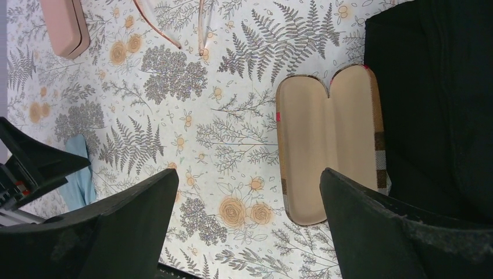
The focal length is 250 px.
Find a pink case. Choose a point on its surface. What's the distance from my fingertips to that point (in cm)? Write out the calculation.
Where the fingertips would meet: pixel (247, 173), depth ≈ 14.9 cm
Pink case: pixel (67, 42), depth ≈ 43.2 cm
Forward = object depth - fingertip depth = 43.2 - 14.9 = 28.3 cm
Right of the fingertips ≈ -31.5 cm
Down from the fingertips ≈ -19.3 cm
Distance = sqrt(forward^2 + right^2 + down^2) = sqrt(28.3^2 + (-31.5)^2 + (-19.3)^2) = 46.5 cm
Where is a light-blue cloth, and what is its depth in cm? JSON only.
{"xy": [77, 192], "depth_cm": 46.6}
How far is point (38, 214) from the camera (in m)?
0.546
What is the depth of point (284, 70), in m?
0.303
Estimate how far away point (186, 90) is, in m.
0.365
